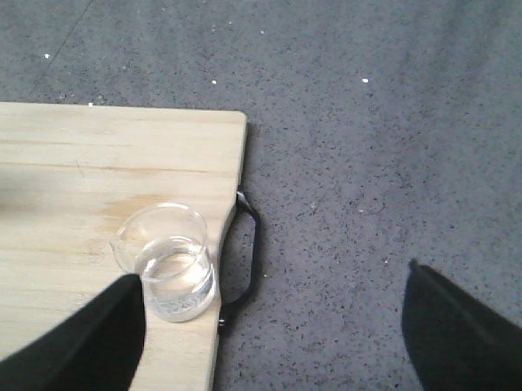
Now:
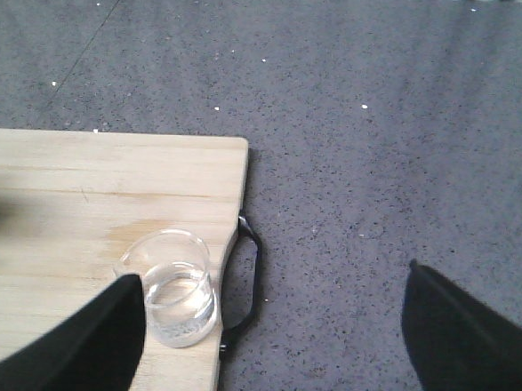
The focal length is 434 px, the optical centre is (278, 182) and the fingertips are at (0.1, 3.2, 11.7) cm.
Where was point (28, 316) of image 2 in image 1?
[26, 291]
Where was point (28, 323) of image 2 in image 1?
[26, 298]
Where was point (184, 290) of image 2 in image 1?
[182, 264]
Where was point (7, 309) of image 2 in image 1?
[5, 285]
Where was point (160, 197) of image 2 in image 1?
[157, 172]
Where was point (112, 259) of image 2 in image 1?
[109, 234]
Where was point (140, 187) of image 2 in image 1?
[136, 161]
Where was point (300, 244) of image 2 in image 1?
[299, 220]
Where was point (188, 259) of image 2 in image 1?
[186, 233]
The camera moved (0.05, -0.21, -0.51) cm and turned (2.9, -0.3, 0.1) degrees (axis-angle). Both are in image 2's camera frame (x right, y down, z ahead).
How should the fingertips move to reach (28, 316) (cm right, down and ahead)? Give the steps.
Same point in image 1: (26, 291)
Lens distortion: small
Corrected for the turn = (26, 291) rotated by (-2.9, 0.3, -0.1) degrees = (26, 315)
Shift in x = 26 - 28 = -2 px, too small to triangulate
Estimated depth ≈ 28.1 cm
Right of the camera ≈ -16.0 cm
Down from the camera ≈ 8.6 cm
Offset = (right, down, depth) - fingertips = (-16.0, 8.6, 28.1) - (0.1, 3.2, 11.7) = (-16.1, 5.4, 16.4) cm
Between the fingers? no
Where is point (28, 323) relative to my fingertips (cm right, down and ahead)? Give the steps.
Same point in image 1: (26, 298)
Lens distortion: small
Corrected for the turn = (26, 298) rotated by (-2.9, 0.3, -0.1) degrees = (26, 322)
Shift in x = 26 - 28 = -2 px, too small to triangulate
Estimated depth ≈ 27.8 cm
Right of the camera ≈ -15.8 cm
Down from the camera ≈ 9.0 cm
Offset = (right, down, depth) - fingertips = (-15.8, 9.0, 27.8) - (0.1, 3.2, 11.7) = (-15.9, 5.8, 16.1) cm
Between the fingers? no
